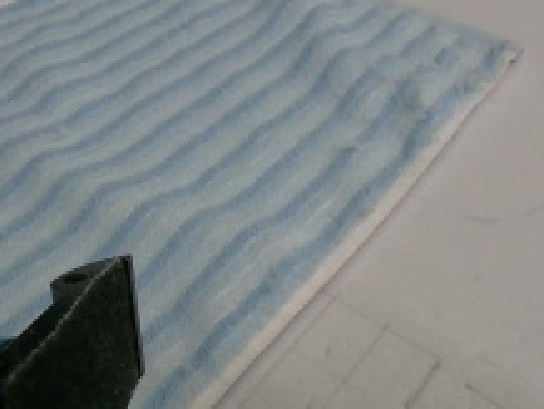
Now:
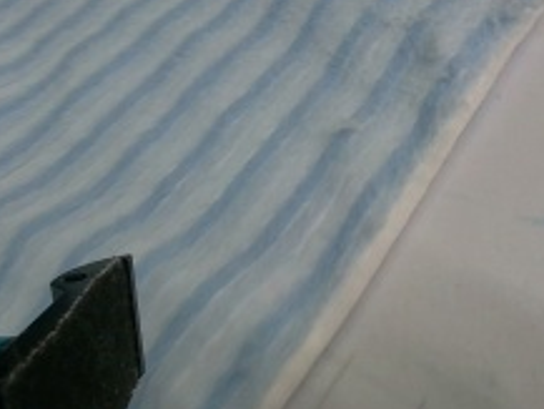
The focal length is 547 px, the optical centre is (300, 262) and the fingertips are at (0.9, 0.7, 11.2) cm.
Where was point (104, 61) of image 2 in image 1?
[164, 84]
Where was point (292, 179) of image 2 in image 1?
[307, 177]
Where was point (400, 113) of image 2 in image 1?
[390, 141]
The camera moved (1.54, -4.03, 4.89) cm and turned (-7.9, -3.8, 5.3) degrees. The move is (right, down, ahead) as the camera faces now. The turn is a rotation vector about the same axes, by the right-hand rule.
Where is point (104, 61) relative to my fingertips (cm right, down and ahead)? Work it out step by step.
Same point in image 1: (164, 84)
Lens distortion: small
Corrected for the turn = (164, 84) rotated by (7.9, 3.8, -5.3) degrees = (176, 12)
Parallax in x = 176 - 104 = 72 px
Pixels from centre = 176 - 300 = -124 px
Depth = (focal length * move right - pixels from centre * move ahead) / parallax = (547 * 1.54 - (-124) * 4.89) / 72 = (842.38 - (-606.36)) / 72 = 1448.74 / 72 = 20.1 cm
Right of the camera = (x - centre x) * depth / focal length = (104 - 300) * 20.1 / 547 = -7.2 cm
Down from the camera = (y - centre y) * depth / focal length = (61 - 262) * 20.1 / 547 = -7.4 cm
From the fingertips = (right, down, depth) - fingertips = (-7.2, -7.4, 20.1) - (0.9, 0.7, 11.2) = (-8.1, -8.1, 8.9) cm
Would closing now pinch that exact spot? no
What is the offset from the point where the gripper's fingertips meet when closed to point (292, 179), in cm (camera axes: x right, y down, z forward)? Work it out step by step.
Same point in image 1: (307, 177)
Lens distortion: small
Corrected for the turn = (307, 177) rotated by (7.9, 3.8, -5.3) degrees = (332, 95)
Parallax in y = 95 - 179 = -84 px
Pixels from centre = 95 - 262 = -167 px
Depth = (focal length * move down - pixels from centre * move ahead) / parallax = (547 * (-4.03) - (-167) * 4.89) / (-84) = (-2204.41 - (-816.63)) / (-84) = -1387.78 / (-84) = 16.5 cm
Right of the camera = (x - centre x) * depth / focal length = (292 - 300) * 16.5 / 547 = -0.2 cm
Down from the camera = (y - centre y) * depth / focal length = (179 - 262) * 16.5 / 547 = -2.5 cm
From the fingertips = (right, down, depth) - fingertips = (-0.2, -2.5, 16.5) - (0.9, 0.7, 11.2) = (-1.1, -3.2, 5.3) cm
Would closing now pinch that exact spot? no
